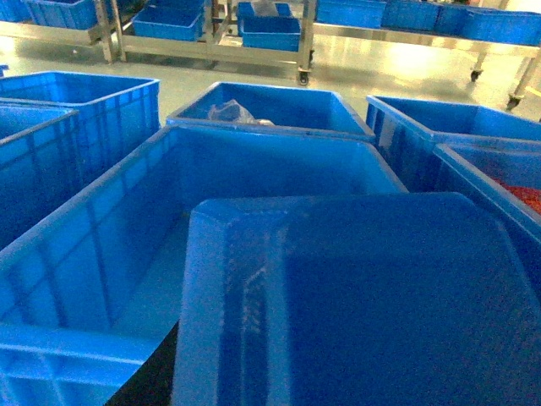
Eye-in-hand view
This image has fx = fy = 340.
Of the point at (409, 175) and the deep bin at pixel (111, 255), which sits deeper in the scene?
point at (409, 175)
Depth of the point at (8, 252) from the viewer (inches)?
8.6
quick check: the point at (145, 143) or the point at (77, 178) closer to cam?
point at (145, 143)
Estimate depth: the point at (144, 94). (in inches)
33.8
